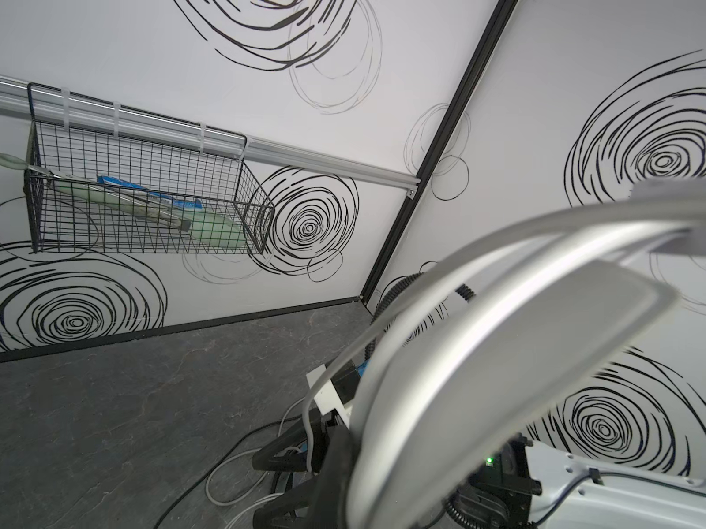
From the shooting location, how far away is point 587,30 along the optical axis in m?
0.587

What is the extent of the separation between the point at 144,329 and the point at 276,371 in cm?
30.8

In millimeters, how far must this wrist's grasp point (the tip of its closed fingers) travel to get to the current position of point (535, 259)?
73

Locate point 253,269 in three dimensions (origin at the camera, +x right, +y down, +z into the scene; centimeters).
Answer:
(-25.1, 1.2, 75.8)

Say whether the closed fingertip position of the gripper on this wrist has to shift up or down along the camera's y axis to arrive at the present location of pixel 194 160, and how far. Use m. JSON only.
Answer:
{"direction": "up", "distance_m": 0.217}

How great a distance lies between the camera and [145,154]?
1.538 ft

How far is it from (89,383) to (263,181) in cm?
46.5

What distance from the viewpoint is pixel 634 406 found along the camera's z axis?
54.4 centimetres

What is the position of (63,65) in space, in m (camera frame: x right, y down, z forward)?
(-0.369, -0.238, 0.390)

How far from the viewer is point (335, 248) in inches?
34.45

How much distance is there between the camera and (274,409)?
0.614 m

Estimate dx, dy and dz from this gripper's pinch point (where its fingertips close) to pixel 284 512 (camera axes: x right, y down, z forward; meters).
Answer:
(-0.060, 0.147, 0.158)

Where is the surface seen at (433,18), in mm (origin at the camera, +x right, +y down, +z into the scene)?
(169, -482, 621)

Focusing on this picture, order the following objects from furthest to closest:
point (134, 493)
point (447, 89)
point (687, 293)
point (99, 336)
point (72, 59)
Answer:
point (447, 89)
point (99, 336)
point (687, 293)
point (134, 493)
point (72, 59)

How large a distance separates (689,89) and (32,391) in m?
1.184

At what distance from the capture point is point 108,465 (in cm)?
45.2

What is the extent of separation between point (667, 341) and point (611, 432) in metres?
0.202

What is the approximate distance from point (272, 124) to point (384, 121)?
27.4 centimetres

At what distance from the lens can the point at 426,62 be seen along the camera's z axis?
2.218 feet

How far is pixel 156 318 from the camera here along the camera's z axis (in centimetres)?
68.1

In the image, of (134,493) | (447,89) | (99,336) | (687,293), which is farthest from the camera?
(447,89)

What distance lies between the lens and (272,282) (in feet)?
2.661

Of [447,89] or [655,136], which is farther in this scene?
[447,89]

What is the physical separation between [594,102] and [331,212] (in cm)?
60.4

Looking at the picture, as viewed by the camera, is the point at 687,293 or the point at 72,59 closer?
the point at 72,59

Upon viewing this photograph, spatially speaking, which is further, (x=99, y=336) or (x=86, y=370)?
(x=99, y=336)

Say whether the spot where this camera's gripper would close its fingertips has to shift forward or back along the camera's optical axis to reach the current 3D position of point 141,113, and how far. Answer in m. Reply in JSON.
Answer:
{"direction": "forward", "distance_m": 0.338}
